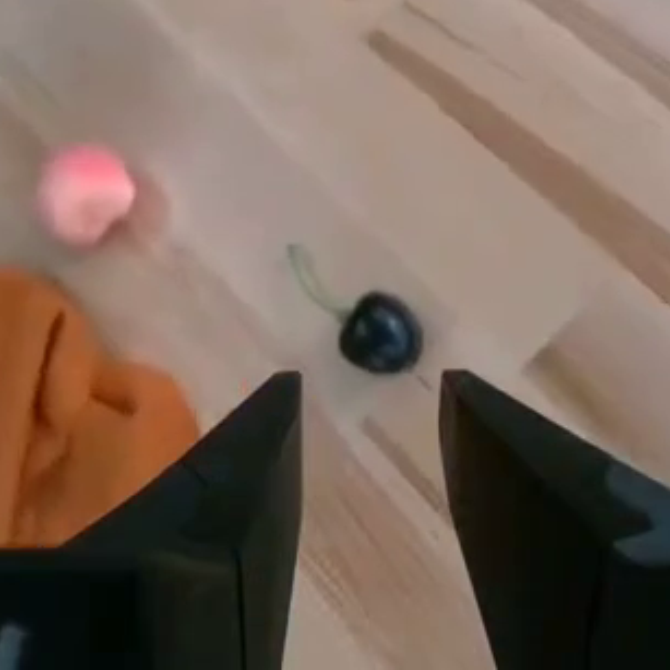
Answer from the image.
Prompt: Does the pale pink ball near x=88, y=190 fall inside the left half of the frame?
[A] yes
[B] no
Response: [A]

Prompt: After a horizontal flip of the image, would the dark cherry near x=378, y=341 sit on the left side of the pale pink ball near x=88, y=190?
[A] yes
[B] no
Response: [A]

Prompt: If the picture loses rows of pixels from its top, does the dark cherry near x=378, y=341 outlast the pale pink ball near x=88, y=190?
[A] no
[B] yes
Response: [B]

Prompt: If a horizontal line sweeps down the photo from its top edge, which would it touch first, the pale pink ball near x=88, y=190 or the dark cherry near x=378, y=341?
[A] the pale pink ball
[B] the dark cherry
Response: [A]

